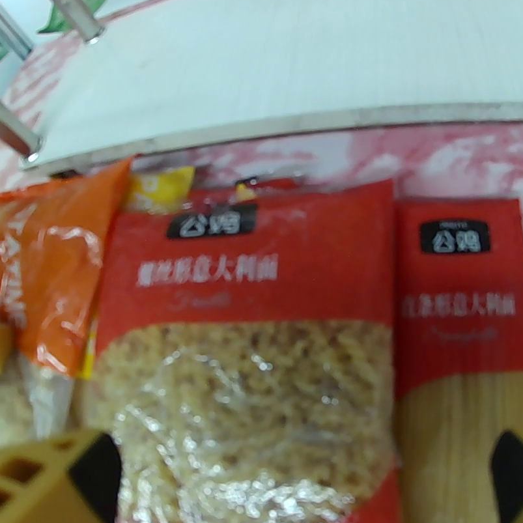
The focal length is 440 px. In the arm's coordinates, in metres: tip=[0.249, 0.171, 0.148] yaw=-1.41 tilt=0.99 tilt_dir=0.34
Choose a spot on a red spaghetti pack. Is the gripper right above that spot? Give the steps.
Red spaghetti pack: pixel (466, 361)
Going straight down, the gripper lands at: (369, 467)
Error right in the image ≈ 0.046 m
Error up in the image ≈ 0.048 m
Image right, in the arm's axes = (cos(yaw), sin(yaw)) = (cos(-1.41), sin(-1.41)) = (0.160, -0.987)
Image up, in the arm's axes = (-sin(yaw), cos(yaw)) = (0.987, 0.160)
Move = error right × image right + error up × image up = 0.046 × (0.160, -0.987) + 0.048 × (0.987, 0.160) = (0.055, -0.038) m
Target = tip + move = (0.249, 0.171) + (0.055, -0.038) = (0.304, 0.133) m
Length of the move = √(0.055² + (-0.038)²) = 0.067 m
Lined up (within 0.02 m)? 0.067 ≥ 0.02, so no
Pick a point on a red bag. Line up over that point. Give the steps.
Red bag: pixel (248, 342)
Going straight down, the gripper lands at: (369, 467)
Error right in the image ≈ -0.051 m
Error up in the image ≈ 0.057 m
Image right, in the arm's axes = (cos(yaw), sin(yaw)) = (cos(-1.41), sin(-1.41)) = (0.160, -0.987)
Image up, in the arm's axes = (-sin(yaw), cos(yaw)) = (0.987, 0.160)
Move = error right × image right + error up × image up = -0.051 × (0.160, -0.987) + 0.057 × (0.987, 0.160) = (0.048, 0.059) m
Target = tip + move = (0.249, 0.171) + (0.048, 0.059) = (0.297, 0.230) m
Length of the move = √(0.048² + 0.059²) = 0.076 m
Lined up already (within 0.02 m)? 0.076 ≥ 0.02, so no
